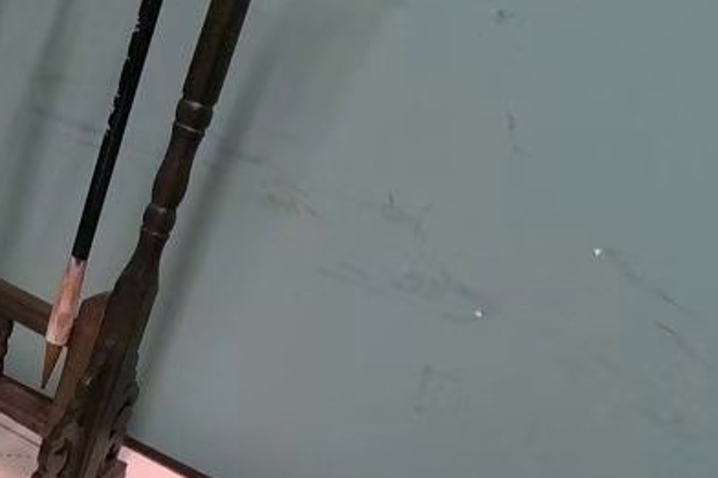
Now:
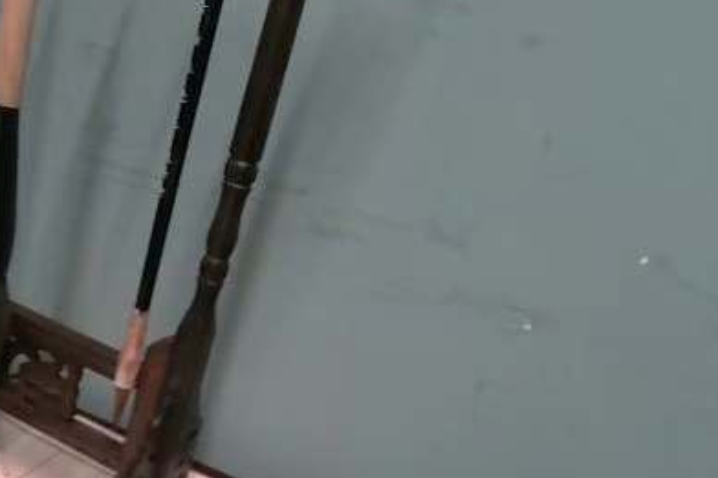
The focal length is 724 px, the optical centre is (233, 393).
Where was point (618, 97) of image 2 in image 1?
[581, 83]
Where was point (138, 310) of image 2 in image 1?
[74, 258]
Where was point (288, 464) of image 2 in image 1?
[226, 445]
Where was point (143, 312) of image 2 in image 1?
[80, 261]
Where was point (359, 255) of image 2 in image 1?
[312, 230]
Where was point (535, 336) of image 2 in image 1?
[485, 323]
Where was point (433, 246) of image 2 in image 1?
[388, 224]
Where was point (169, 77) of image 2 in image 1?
[125, 28]
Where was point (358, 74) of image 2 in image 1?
[321, 39]
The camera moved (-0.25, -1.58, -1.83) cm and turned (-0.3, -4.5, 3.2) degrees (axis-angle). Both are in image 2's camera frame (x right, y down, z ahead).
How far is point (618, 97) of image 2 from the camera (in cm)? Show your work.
Same point in image 1: (581, 83)
Lens distortion: small
Corrected for the turn = (581, 83) rotated by (0.3, 4.5, -3.2) degrees = (636, 44)
Shift in y = 44 - 97 = -53 px
Pixels from centre = 44 - 393 = -349 px
Depth = (focal length * move down - pixels from centre * move ahead) / shift = (724 * (-1.58) - (-349) * (-1.83)) / (-53) = (-1143.92 - 638.67) / (-53) = -1782.59 / (-53) = 33.6 cm
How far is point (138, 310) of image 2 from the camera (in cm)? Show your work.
Same point in image 1: (74, 258)
Lens distortion: small
Corrected for the turn = (74, 258) rotated by (0.3, 4.5, -3.2) degrees = (125, 263)
Shift in y = 263 - 310 = -47 px
Pixels from centre = 263 - 393 = -130 px
Depth = (focal length * move down - pixels from centre * move ahead) / shift = (724 * (-1.58) - (-130) * (-1.83)) / (-47) = (-1143.92 - 237.9) / (-47) = -1381.82 / (-47) = 29.4 cm
